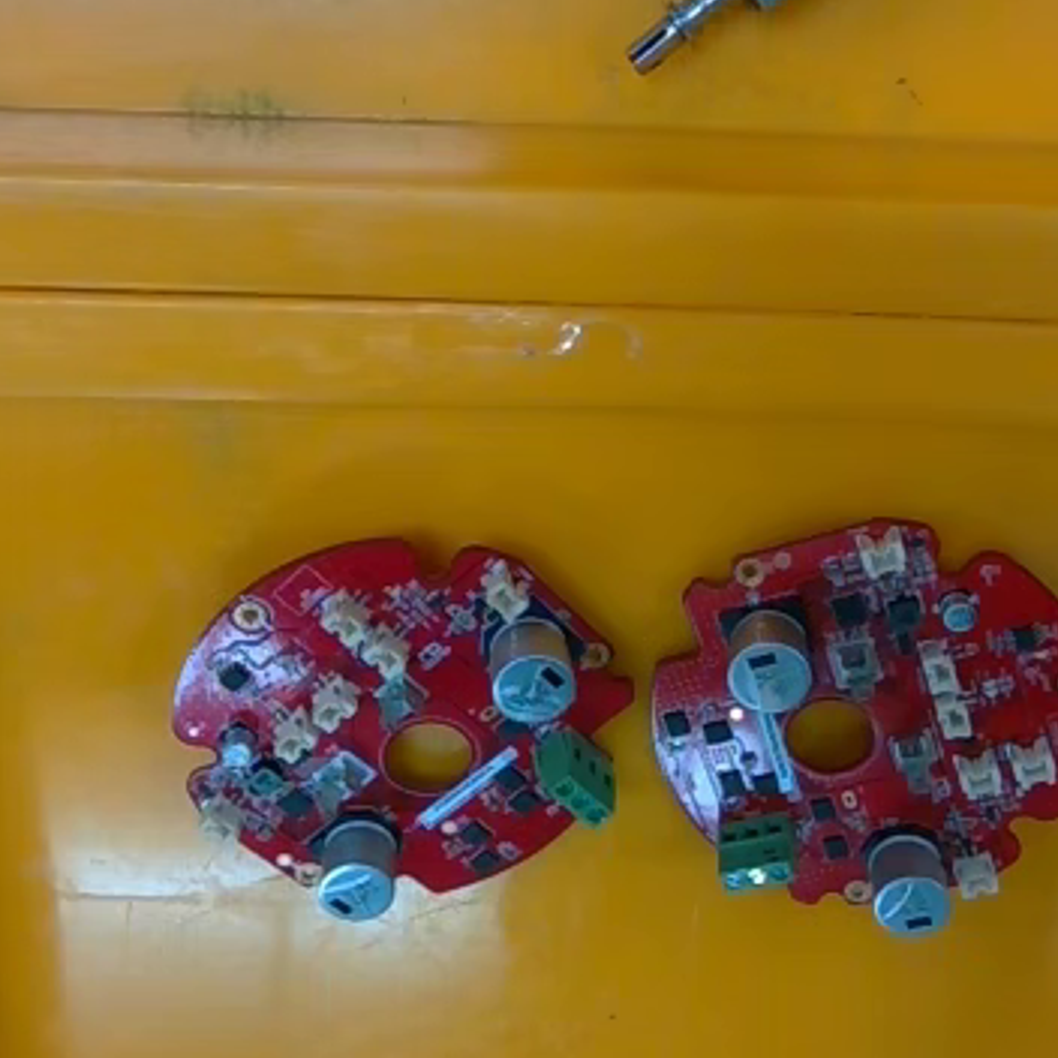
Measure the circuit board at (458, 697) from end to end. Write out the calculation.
True span ≈ 9.6 cm
Opposite edges: (190, 787), (609, 647)
Apparent span = sqrt((609 - 190)^2 + (787 - 647)^2) = 442 px
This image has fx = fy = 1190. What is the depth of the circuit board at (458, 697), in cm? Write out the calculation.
Distance from the camera = focal length * true span / apparent span = 1190 * 9.6 / 442 = 25.8 cm
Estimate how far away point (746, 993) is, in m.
0.289
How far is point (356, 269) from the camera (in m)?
0.159
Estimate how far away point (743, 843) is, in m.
0.259
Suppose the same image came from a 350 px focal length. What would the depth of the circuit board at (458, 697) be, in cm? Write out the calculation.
Distance from the camera = focal length * true span / apparent span = 350 * 9.6 / 442 = 7.6 cm
